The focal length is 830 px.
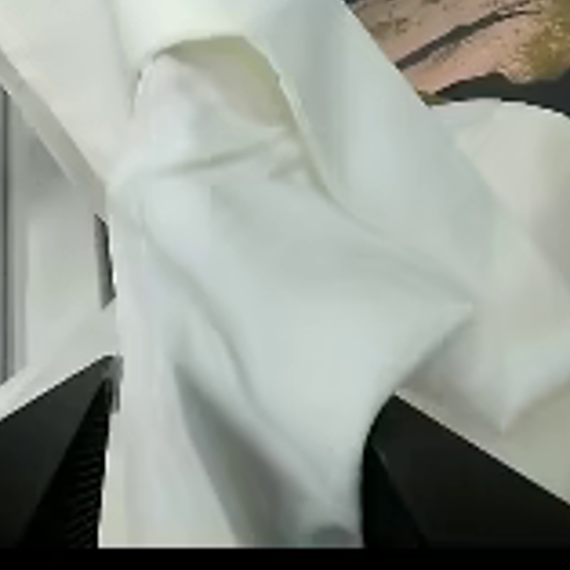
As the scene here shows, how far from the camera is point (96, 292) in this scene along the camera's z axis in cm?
57.0

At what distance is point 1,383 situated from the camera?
55.3cm

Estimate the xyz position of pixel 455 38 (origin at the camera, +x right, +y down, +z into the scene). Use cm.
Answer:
(10.5, -15.3, 52.7)

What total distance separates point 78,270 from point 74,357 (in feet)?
0.353

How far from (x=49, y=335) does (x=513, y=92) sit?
33.5 cm

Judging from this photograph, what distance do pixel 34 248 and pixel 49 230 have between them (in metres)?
0.018

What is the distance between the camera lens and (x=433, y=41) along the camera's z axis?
53.4 cm

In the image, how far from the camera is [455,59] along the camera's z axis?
1.686 feet

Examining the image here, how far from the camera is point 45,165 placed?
69.4 cm

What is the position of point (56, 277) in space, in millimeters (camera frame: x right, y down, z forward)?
(-168, -5, 600)

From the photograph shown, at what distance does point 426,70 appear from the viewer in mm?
520

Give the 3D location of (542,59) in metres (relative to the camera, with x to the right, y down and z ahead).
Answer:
(0.144, -0.127, 0.483)

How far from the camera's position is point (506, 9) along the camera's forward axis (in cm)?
52.1

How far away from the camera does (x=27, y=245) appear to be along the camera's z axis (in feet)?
2.099

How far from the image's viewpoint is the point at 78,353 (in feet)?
1.656
